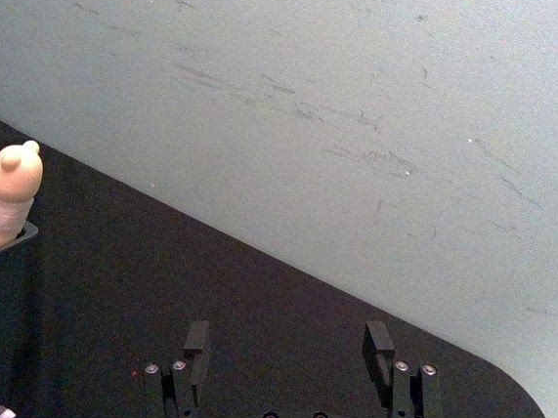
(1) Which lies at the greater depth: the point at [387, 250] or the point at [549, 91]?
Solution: the point at [387, 250]
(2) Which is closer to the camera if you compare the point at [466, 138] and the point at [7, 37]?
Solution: the point at [466, 138]
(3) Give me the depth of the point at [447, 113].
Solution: 0.360 meters
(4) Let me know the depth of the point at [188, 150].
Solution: 0.442 meters
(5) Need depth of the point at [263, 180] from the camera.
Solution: 0.430 meters
